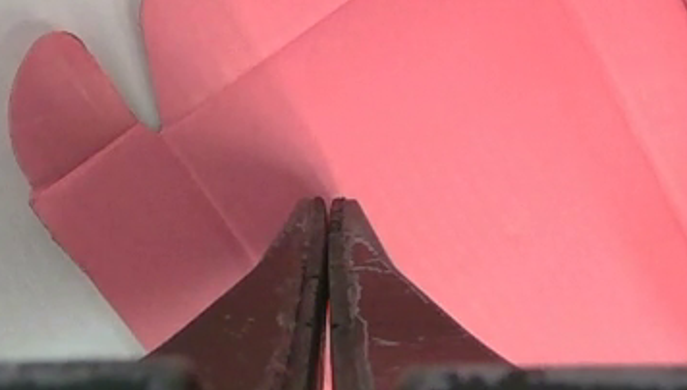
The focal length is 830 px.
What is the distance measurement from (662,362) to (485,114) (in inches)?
2.87

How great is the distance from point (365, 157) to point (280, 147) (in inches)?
0.66

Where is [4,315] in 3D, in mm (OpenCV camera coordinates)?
(-56, 20, 139)

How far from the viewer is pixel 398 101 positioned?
15.7 centimetres

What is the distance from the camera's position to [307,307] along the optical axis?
9.8cm

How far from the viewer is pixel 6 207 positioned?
0.446ft

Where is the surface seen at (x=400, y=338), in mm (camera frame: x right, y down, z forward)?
(6, 14, 86)

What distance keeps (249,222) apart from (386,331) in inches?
2.61

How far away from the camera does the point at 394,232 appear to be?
16.1cm

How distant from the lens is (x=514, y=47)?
0.536ft

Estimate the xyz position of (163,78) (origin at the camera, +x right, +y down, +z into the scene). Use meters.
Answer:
(-0.031, -0.020, 0.141)

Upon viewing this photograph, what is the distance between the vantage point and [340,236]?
12.3cm

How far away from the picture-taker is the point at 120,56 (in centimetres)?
13.8

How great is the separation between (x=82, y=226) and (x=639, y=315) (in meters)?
0.120

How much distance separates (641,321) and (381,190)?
7.1 centimetres

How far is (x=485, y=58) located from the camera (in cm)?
16.2

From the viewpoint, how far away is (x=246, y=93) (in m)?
0.146

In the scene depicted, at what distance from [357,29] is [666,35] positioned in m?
0.071
